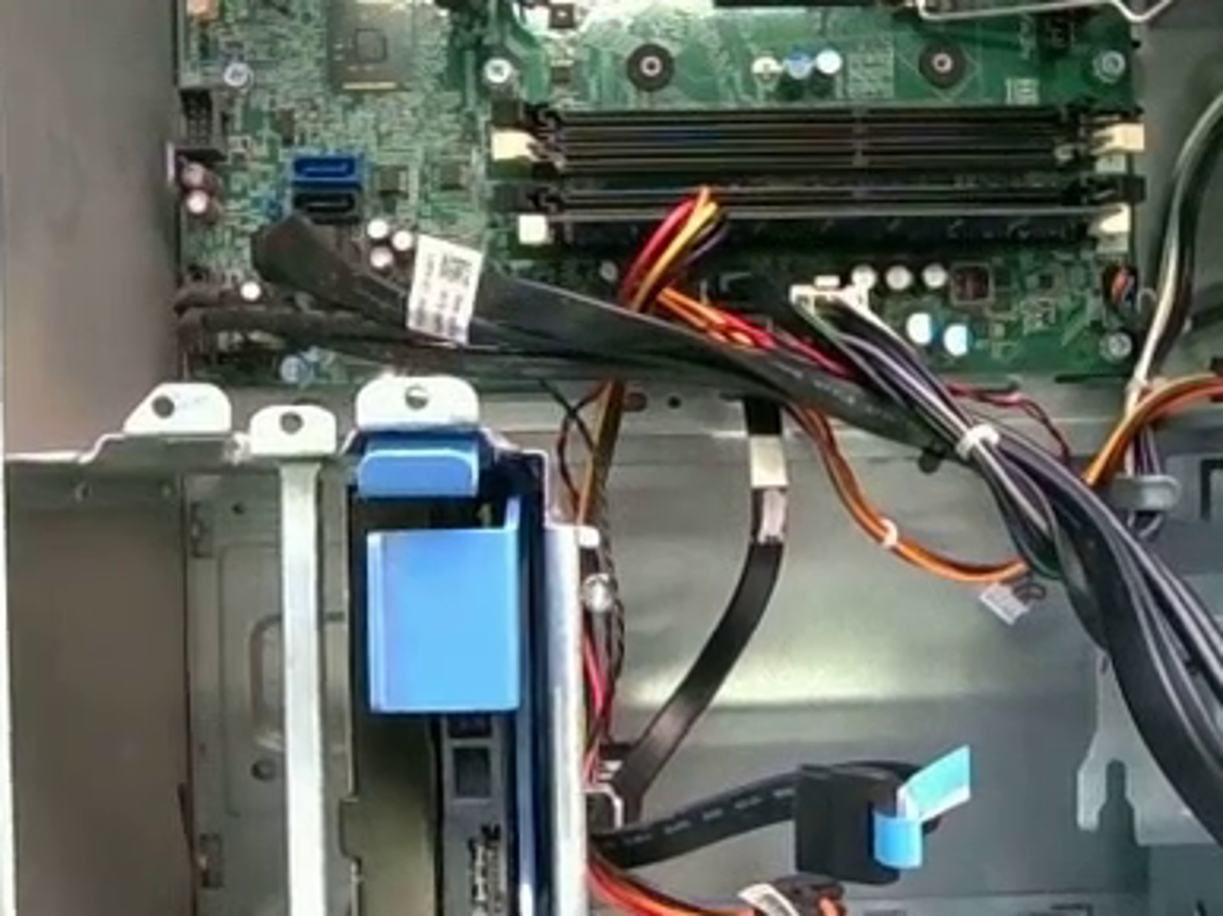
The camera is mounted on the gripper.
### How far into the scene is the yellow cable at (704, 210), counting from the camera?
25.7 centimeters

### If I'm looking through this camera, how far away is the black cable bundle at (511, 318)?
24.7 centimeters

